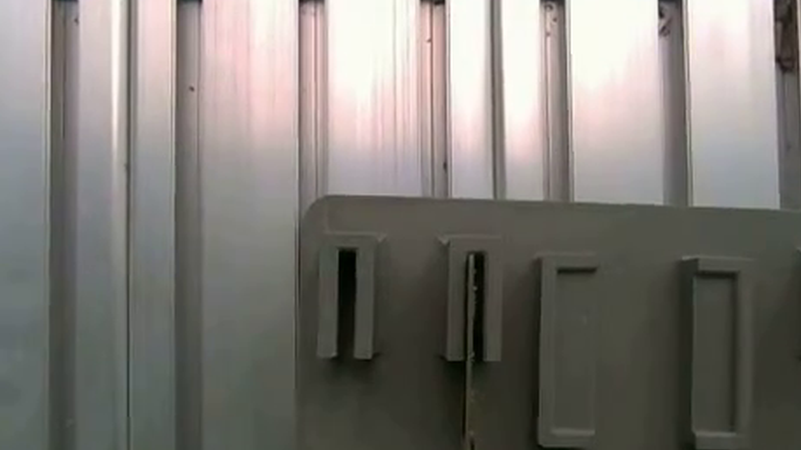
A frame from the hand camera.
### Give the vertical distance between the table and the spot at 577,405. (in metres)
0.016 m

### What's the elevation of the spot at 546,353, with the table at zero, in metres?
0.018 m

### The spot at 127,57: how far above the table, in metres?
0.000 m

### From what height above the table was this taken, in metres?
0.223 m

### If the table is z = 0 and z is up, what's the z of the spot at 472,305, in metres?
0.029 m

